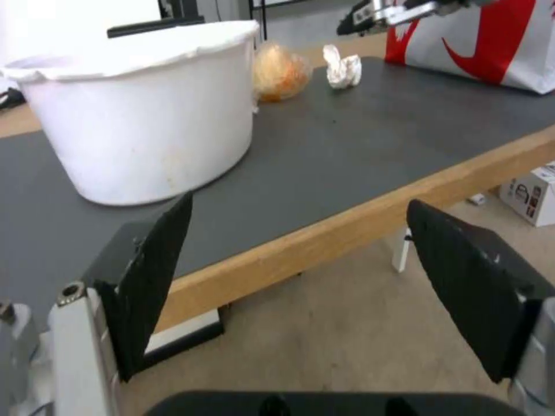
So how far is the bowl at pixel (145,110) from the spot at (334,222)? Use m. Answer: 0.136 metres
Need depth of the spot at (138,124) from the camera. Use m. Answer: 0.187 metres
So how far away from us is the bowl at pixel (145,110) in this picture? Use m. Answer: 0.184 metres
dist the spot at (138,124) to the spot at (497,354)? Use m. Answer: 0.201 metres
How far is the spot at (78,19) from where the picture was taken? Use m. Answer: 0.625 metres
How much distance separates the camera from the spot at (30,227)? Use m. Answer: 0.214 metres
